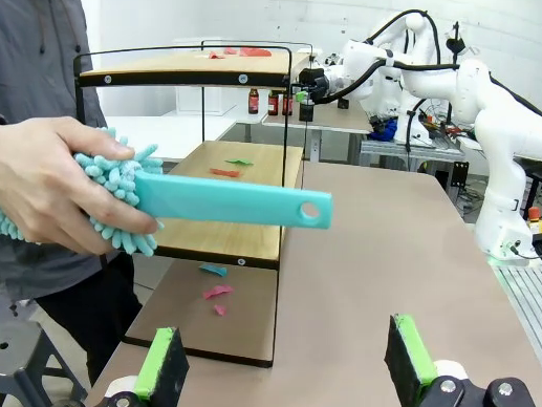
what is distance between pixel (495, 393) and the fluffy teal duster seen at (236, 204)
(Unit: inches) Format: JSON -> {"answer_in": 7.7}
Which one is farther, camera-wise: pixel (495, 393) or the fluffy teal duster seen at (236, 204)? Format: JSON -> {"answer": "fluffy teal duster seen at (236, 204)"}
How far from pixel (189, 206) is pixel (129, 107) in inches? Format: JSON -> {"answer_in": 87.2}
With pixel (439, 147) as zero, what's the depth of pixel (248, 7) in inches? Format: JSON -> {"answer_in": 41.3}
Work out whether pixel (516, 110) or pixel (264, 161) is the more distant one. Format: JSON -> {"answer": "pixel (516, 110)"}
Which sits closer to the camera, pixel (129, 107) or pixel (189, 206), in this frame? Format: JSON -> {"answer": "pixel (189, 206)"}
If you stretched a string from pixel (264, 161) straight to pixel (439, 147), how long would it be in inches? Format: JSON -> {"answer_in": 68.4}
